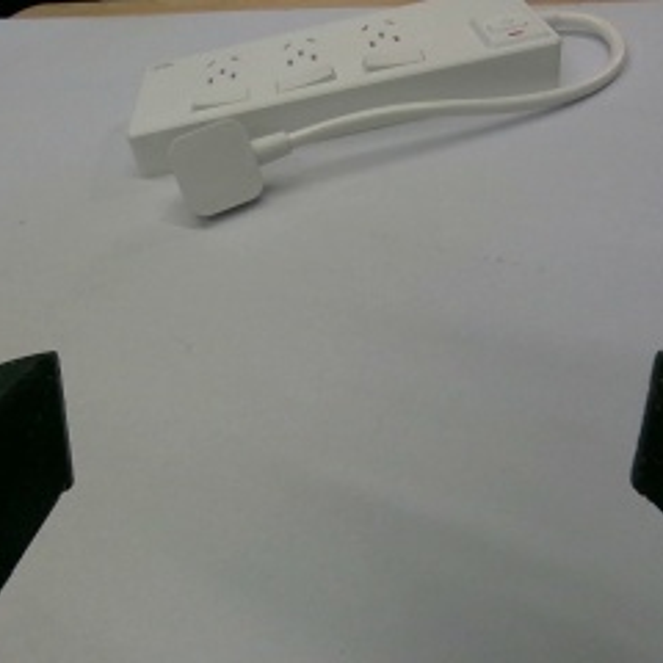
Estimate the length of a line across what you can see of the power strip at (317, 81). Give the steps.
True size: about 21.0 cm
Opposite edges: (131, 123), (552, 30)
Apparent size = sqrt((552 - 131)^2 + (123 - 30)^2) = 431 px
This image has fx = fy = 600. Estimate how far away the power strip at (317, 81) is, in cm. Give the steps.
Distance = focal length * true size / apparent size = 600 * 21.0 / 431 = 29.2 cm
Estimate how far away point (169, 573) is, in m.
0.161
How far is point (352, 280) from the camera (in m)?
0.227
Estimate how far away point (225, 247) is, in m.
0.258
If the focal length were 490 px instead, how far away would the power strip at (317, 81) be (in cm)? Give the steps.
Distance = focal length * true size / apparent size = 490 * 21.0 / 431 = 23.9 cm
